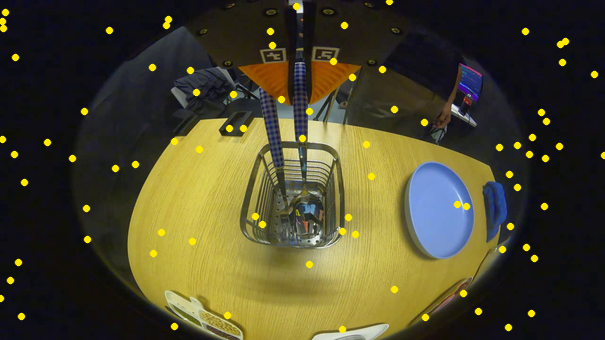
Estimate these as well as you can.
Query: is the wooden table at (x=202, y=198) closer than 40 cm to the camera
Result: Yes
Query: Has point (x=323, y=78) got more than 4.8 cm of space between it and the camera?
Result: Yes
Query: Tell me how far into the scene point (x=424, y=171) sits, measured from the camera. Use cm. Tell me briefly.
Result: Looks like 21.8 cm.
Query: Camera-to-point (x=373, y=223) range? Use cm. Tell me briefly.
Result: It's roughly 17.6 cm from the lens.
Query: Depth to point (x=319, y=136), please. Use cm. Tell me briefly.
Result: Point (x=319, y=136) sits about 28.0 cm away.
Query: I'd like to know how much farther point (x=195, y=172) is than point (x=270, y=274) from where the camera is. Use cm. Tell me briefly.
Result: It's 9.4 cm farther away.
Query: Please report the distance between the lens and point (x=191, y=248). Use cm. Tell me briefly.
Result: Estimated at 14.4 cm.
